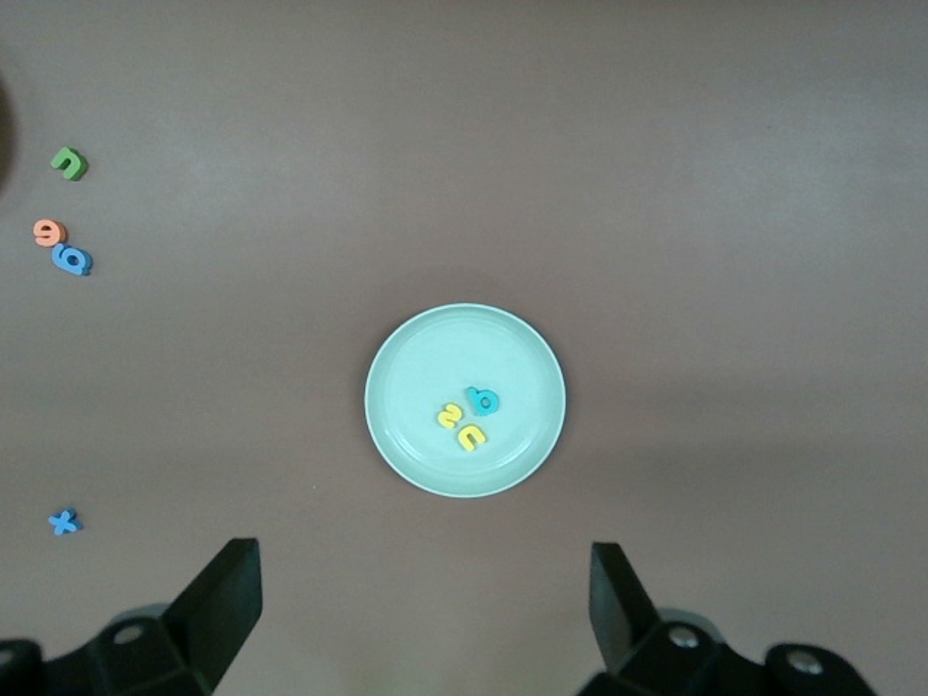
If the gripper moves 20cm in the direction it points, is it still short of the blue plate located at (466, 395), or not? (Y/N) Y
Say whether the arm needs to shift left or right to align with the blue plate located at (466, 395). right
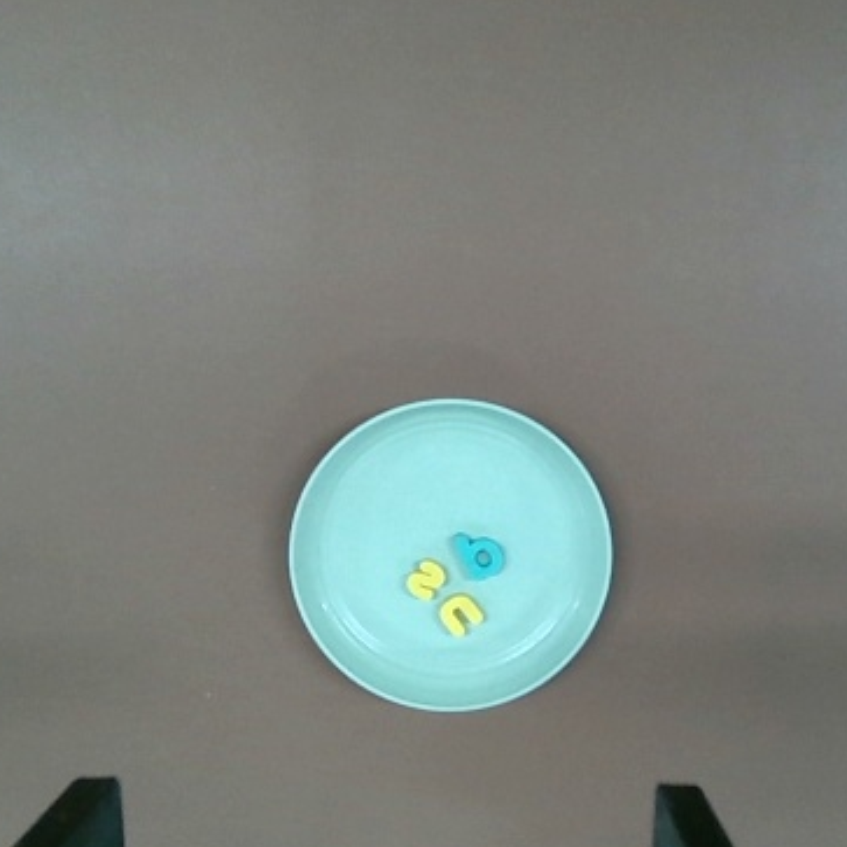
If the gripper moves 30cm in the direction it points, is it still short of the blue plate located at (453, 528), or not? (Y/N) Y
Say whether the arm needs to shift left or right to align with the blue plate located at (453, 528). right
